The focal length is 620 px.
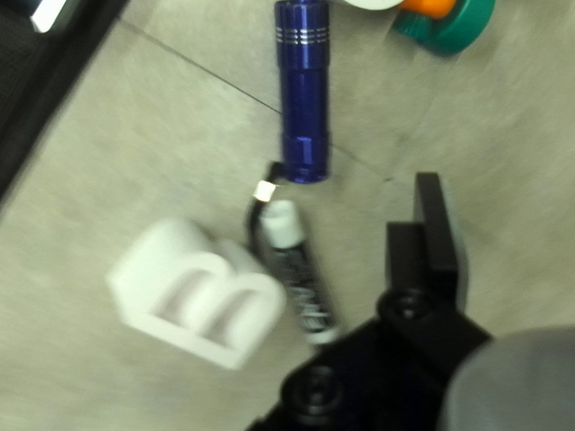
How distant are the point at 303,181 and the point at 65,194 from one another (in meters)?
0.11

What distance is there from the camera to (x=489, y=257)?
423mm

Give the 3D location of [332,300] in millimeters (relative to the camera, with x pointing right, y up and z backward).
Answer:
(28, -51, -376)

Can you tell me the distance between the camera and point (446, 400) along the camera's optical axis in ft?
0.26

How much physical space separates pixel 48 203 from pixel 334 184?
14.3 centimetres

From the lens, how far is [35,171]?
27.7cm

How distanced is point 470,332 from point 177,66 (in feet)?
0.72

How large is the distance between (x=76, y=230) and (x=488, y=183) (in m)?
0.25

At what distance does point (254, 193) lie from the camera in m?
0.33

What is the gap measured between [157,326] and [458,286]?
0.645 feet

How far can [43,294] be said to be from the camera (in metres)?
0.30

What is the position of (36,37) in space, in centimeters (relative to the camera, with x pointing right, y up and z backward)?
(-10.0, 7.2, -25.7)

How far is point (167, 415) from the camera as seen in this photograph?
357mm

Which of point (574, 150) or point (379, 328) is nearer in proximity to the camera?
point (379, 328)

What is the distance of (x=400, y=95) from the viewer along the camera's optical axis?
339 millimetres

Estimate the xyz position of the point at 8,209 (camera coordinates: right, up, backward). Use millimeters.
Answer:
(-117, 3, -279)

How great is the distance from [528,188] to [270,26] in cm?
22.3

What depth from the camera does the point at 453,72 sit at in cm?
34.8

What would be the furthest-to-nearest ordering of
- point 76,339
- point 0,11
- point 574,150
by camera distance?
point 574,150
point 76,339
point 0,11

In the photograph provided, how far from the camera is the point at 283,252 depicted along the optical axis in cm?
32.9

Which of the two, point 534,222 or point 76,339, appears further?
point 534,222

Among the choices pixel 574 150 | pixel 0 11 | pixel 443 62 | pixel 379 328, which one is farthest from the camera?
pixel 574 150
